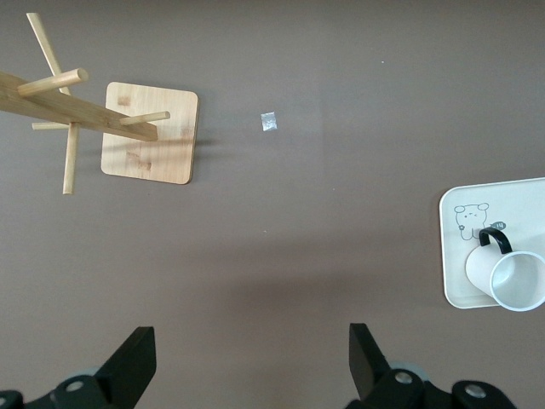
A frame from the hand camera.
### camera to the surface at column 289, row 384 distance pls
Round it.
About 0.61 m.

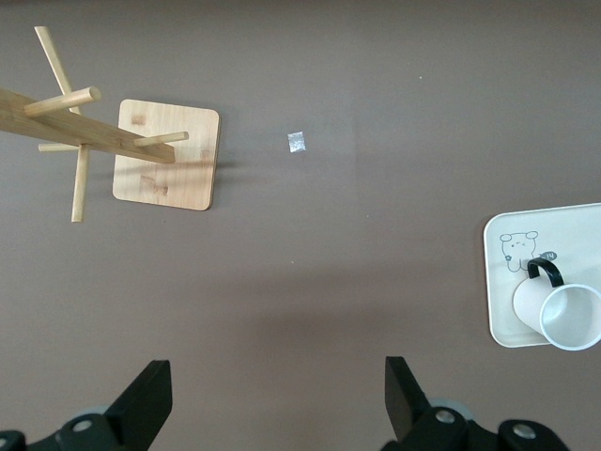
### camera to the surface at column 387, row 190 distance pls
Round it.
About 0.58 m.

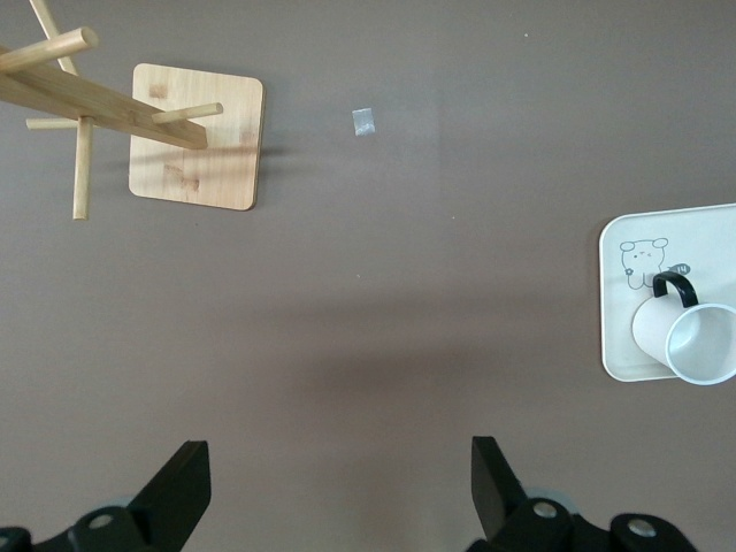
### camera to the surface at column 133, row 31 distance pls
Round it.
About 0.54 m.

